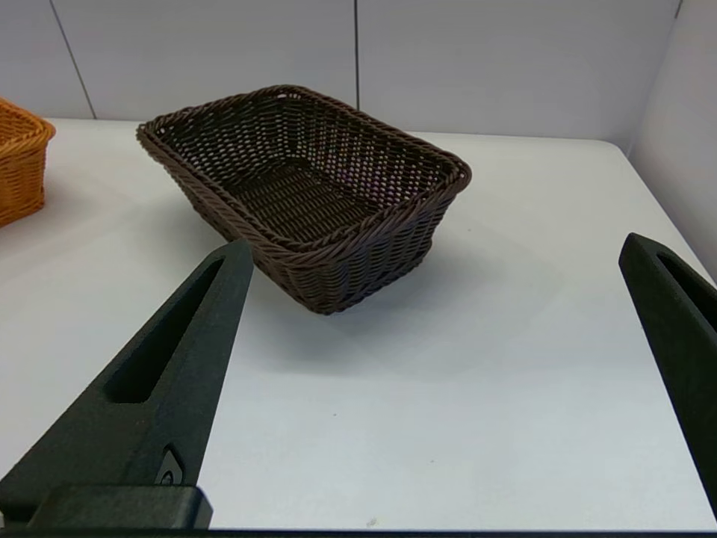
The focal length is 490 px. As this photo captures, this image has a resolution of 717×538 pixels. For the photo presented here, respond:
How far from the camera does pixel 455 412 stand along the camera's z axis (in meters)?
0.354

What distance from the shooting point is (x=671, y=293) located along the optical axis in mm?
99

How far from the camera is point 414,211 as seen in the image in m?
0.384

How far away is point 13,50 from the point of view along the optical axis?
694 millimetres

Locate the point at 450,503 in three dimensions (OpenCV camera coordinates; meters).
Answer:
(0.059, 0.150, 0.300)

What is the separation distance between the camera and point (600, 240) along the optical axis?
1.749ft

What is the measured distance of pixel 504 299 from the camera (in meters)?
0.454

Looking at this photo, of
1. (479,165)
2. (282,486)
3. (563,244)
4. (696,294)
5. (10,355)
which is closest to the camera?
(696,294)

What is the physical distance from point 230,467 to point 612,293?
0.381 metres

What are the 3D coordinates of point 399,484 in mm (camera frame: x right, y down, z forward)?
(28, 141, 310)

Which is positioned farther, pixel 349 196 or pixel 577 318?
pixel 349 196

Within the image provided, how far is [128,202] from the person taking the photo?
575 mm

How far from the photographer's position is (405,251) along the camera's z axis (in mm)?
438

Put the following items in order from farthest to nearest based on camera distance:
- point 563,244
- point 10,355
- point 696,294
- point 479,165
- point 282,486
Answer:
point 479,165
point 563,244
point 10,355
point 282,486
point 696,294

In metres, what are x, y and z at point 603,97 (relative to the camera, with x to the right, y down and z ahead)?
(0.356, -0.249, 0.692)

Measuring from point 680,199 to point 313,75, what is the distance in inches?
20.51

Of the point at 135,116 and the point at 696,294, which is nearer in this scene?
the point at 696,294

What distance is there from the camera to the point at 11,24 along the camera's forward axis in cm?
66.9

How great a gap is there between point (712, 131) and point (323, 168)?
0.459 meters

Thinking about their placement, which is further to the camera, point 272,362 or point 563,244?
point 563,244

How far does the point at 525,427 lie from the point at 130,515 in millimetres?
336

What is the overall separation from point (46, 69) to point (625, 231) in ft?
2.767

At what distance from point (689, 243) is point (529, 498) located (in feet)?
1.455
